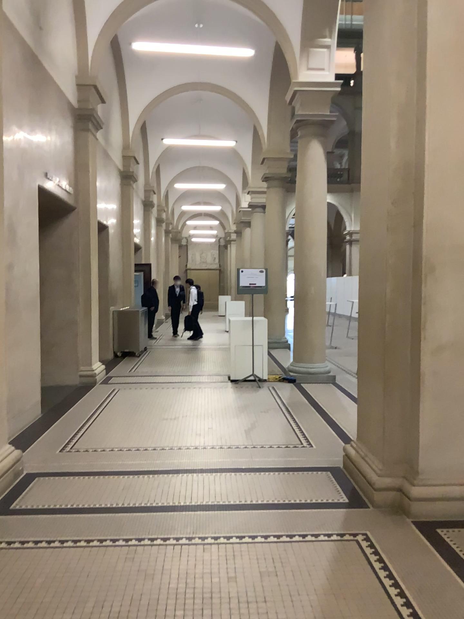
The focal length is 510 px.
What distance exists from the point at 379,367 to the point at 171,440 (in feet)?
7.25

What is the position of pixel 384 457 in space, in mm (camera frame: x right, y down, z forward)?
(1105, 1112, 3703)

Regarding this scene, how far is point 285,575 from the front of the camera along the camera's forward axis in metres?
2.75

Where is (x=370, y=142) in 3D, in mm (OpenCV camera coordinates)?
(993, -1145, 3674)

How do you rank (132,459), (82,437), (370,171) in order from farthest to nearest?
(82,437) > (132,459) > (370,171)

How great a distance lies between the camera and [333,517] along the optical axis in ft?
11.2

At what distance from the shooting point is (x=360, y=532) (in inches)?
126

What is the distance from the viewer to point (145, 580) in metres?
2.70

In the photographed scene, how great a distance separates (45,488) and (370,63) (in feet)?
12.9

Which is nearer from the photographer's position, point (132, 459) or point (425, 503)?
point (425, 503)

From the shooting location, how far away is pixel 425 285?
349 centimetres

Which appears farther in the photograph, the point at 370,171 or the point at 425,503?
the point at 370,171

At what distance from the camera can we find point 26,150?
4.34 m

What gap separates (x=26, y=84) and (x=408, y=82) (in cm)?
311

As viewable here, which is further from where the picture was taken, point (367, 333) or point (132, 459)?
point (132, 459)

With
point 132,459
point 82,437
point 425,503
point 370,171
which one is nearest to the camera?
point 425,503

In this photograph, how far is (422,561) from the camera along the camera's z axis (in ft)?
9.50

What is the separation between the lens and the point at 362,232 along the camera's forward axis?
3785 millimetres

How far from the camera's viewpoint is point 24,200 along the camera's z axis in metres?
4.31

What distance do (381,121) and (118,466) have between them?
3405mm

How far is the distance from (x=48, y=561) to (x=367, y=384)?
2356 millimetres

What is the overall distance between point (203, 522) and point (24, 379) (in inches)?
84.0

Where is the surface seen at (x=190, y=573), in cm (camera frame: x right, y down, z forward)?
(-22, 146, 277)
